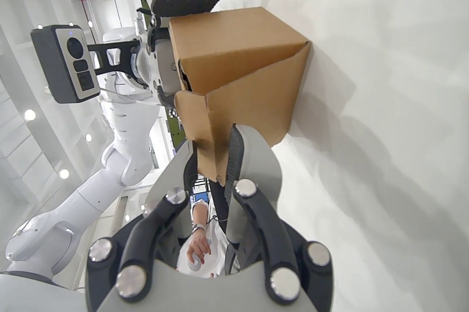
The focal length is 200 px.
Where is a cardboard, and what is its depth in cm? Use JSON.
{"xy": [241, 63], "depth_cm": 11.8}
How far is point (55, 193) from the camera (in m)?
4.034
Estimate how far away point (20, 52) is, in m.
3.486
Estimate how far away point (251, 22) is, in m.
0.141
